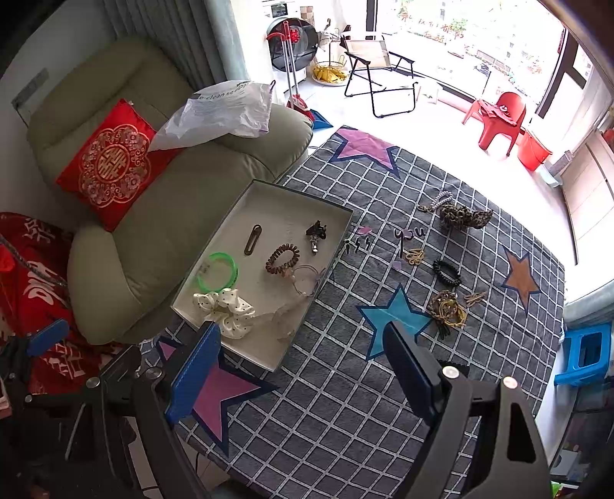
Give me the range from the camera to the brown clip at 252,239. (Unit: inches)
16.8 in
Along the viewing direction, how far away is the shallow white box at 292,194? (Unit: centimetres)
43.5 cm
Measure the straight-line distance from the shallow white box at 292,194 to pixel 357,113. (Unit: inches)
58.5 in
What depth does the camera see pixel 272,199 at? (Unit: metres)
0.455 m
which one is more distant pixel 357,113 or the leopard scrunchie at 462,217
pixel 357,113
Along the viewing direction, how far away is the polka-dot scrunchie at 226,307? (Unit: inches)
14.1 in
